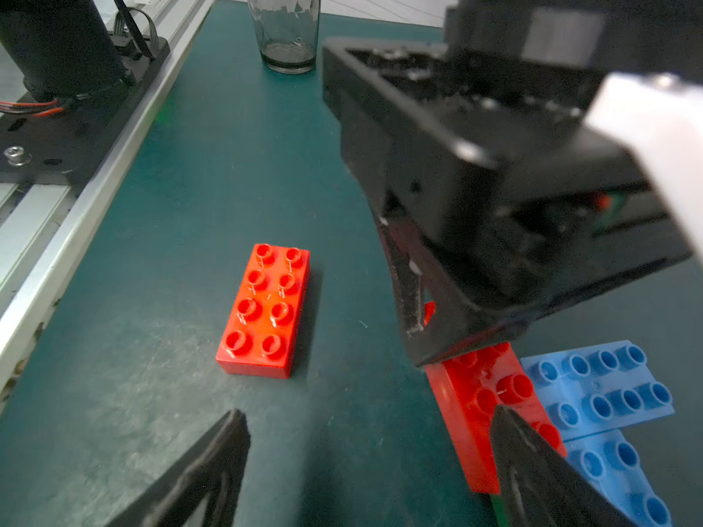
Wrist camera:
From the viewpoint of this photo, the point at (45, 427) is 13 cm away.
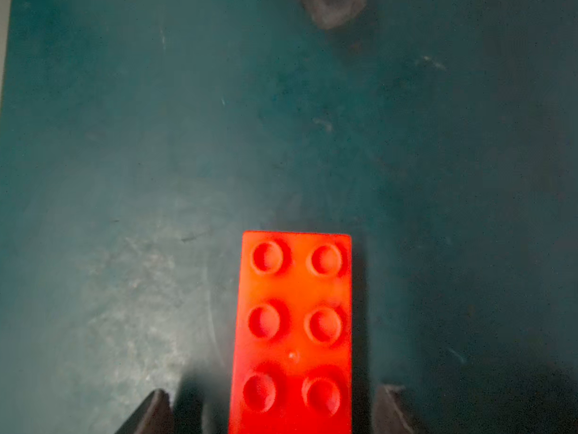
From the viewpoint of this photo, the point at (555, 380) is 10 cm away.
